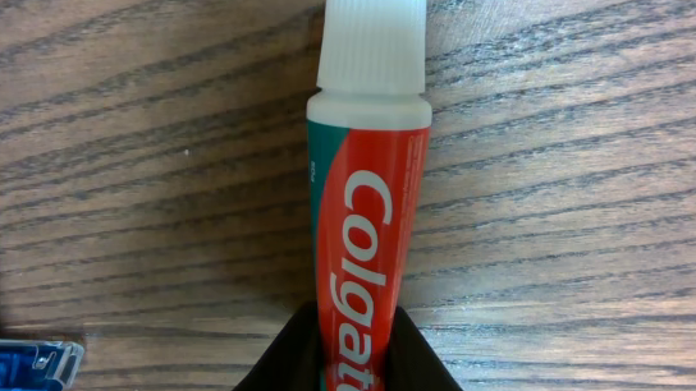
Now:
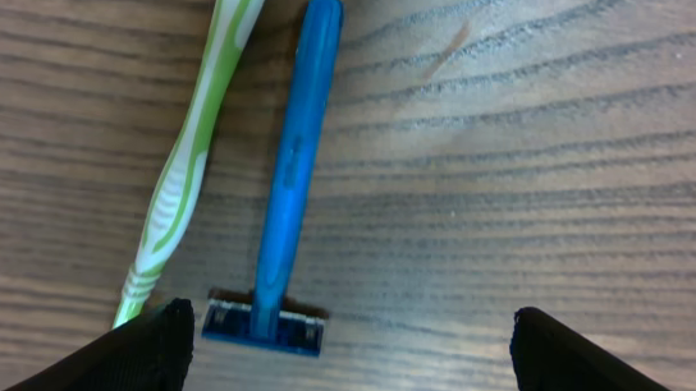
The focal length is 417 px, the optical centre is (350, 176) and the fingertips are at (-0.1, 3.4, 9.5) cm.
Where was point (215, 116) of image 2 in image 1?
out of view
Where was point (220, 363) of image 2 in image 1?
out of view
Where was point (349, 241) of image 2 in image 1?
[62, 221]
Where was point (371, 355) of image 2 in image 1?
[158, 383]
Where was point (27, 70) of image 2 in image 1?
out of view
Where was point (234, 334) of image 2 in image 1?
out of view
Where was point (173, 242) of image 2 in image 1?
out of view
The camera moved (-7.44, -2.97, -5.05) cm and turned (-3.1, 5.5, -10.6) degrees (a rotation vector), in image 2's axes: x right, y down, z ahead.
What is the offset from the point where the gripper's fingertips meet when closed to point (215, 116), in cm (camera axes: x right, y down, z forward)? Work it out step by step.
Same point in image 1: out of view, so can't triangulate
Estimated depth ~ 12.0 cm
Right of the camera = (x - centre x) * depth / focal length = (215 - 350) * 12.0 / 417 = -3.9 cm
Down from the camera = (y - centre y) * depth / focal length = (116 - 176) * 12.0 / 417 = -1.7 cm
From the fingertips = (right, down, depth) - fingertips = (-3.9, -1.7, 12.0) - (-0.1, 3.4, 9.5) = (-3.8, -5.1, 2.5) cm
If I closed now, would that point be between the fingertips? no
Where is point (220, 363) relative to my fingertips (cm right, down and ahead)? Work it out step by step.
Same point in image 1: out of view, so can't triangulate
Estimated depth ~ 15.4 cm
Right of the camera = (x - centre x) * depth / focal length = (220 - 350) * 15.4 / 417 = -4.8 cm
Down from the camera = (y - centre y) * depth / focal length = (363 - 176) * 15.4 / 417 = 6.9 cm
From the fingertips = (right, down, depth) - fingertips = (-4.8, 6.9, 15.4) - (-0.1, 3.4, 9.5) = (-4.7, 3.5, 5.9) cm
If I closed now, would that point be between the fingertips? no
